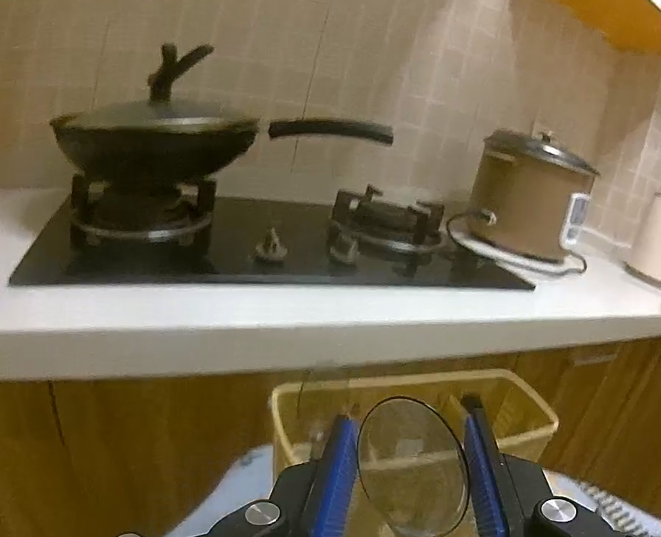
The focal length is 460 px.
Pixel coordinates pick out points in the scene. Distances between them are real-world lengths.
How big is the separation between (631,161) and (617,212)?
0.563 ft

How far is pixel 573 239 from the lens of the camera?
2.848 ft

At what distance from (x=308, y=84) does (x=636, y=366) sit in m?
0.921

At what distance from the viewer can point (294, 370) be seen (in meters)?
0.453

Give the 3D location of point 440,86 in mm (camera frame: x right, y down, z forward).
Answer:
(251, -449, 1023)

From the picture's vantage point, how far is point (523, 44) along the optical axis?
1.047 m

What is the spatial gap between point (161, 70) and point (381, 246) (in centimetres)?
42.4

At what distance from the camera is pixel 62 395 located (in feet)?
1.216

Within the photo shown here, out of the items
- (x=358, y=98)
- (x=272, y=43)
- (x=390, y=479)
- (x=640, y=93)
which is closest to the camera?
(x=390, y=479)

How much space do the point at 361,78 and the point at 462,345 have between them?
0.681m

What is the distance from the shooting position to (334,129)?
0.606 metres

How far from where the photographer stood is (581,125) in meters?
1.217

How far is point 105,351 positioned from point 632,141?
1437mm

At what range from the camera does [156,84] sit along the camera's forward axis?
570 millimetres

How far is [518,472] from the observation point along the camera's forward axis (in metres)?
0.083

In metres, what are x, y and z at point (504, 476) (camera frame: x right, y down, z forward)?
(0.035, 0.043, 0.082)

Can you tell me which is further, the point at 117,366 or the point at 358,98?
the point at 358,98

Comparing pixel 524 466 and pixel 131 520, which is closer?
pixel 524 466

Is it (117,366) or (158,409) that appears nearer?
(117,366)

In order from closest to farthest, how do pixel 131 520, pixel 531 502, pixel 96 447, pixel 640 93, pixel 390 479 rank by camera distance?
pixel 531 502 → pixel 390 479 → pixel 96 447 → pixel 131 520 → pixel 640 93

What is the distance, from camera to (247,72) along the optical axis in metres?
0.864

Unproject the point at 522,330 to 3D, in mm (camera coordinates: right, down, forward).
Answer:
(251, 80, 554)

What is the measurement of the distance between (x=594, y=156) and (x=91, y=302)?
4.762 feet
